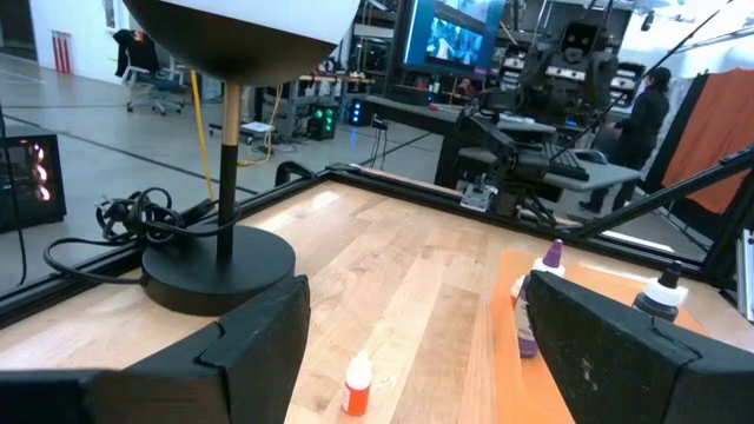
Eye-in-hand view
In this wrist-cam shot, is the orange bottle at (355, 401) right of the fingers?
No

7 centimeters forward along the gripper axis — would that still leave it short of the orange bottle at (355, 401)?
Yes

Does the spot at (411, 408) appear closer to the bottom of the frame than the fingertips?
Yes

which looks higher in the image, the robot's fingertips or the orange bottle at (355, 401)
The robot's fingertips

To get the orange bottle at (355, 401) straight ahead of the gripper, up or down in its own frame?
Down

